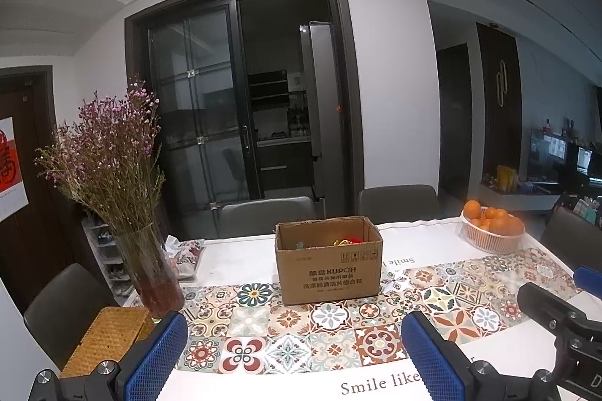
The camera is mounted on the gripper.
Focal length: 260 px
Any idea how wide the cardboard box at pixel column 321, row 271 is, in inches?
8.9 in

Need depth of the cardboard box at pixel column 321, row 271 from the camera. I need it in inches.
21.9 in

